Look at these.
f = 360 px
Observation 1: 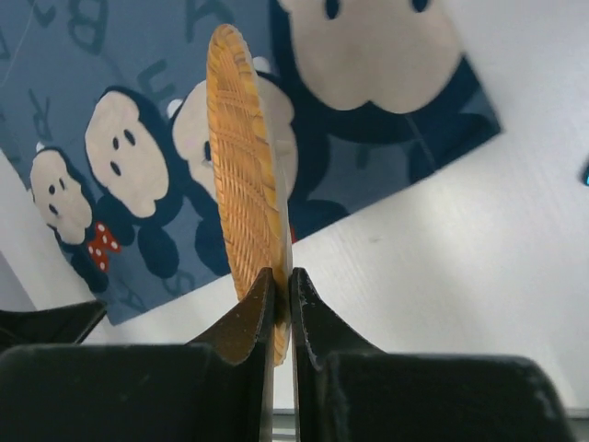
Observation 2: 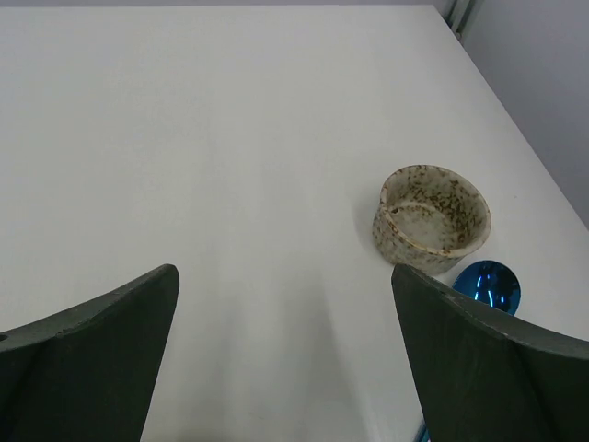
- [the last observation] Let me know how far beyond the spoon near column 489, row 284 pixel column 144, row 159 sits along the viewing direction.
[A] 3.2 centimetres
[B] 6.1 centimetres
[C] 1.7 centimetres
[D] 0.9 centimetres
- [B]
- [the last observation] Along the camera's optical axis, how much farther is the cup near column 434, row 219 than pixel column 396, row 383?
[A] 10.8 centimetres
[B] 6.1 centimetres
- [B]
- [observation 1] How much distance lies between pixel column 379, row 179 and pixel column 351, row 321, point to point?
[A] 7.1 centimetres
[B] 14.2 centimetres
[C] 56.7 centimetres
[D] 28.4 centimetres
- [B]
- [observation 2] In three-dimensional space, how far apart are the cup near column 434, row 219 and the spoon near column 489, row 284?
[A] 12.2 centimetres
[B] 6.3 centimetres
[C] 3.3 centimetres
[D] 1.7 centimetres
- [B]
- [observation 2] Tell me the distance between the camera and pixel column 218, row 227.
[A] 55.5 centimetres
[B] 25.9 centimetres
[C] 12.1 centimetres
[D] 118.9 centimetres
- [B]
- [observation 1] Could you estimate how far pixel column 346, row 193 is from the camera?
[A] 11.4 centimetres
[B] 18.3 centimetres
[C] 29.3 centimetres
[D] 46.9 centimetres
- [C]
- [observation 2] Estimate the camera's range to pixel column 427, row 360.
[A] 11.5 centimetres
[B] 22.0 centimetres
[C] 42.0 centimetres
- [A]
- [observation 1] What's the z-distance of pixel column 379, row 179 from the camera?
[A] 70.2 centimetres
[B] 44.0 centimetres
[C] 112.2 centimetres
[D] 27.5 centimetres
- [D]
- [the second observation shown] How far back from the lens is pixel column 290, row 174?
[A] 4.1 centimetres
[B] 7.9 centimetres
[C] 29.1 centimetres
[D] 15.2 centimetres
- [C]
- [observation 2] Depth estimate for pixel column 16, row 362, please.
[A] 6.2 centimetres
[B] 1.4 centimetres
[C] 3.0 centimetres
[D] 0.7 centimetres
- [A]
